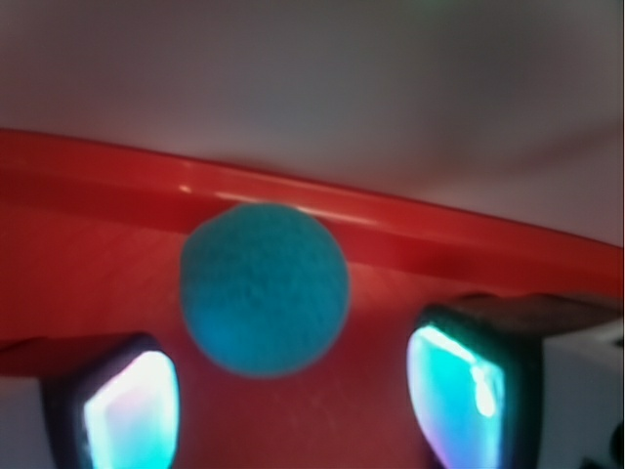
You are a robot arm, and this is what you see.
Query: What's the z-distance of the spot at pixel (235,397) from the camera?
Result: About 0.098 meters
